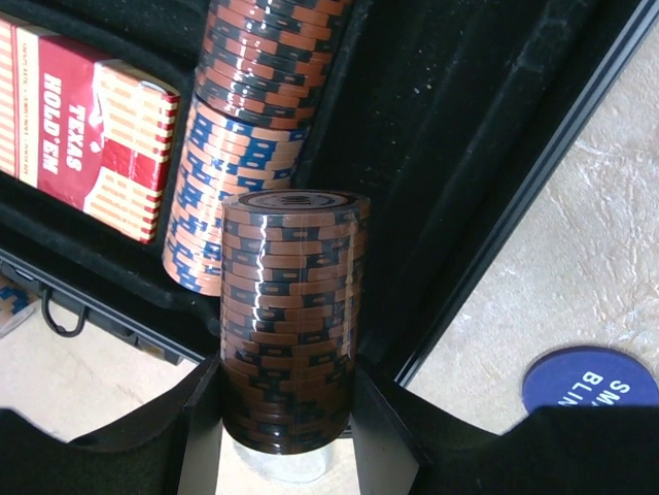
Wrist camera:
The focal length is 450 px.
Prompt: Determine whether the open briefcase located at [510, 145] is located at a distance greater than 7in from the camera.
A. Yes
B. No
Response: B

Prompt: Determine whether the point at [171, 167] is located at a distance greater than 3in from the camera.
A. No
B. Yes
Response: B

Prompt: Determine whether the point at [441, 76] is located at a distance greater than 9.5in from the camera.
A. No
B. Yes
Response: A

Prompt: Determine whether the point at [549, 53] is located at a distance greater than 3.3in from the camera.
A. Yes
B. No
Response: A

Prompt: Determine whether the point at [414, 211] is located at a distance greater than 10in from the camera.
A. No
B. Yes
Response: A

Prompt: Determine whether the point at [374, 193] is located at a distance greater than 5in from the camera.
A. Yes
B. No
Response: A

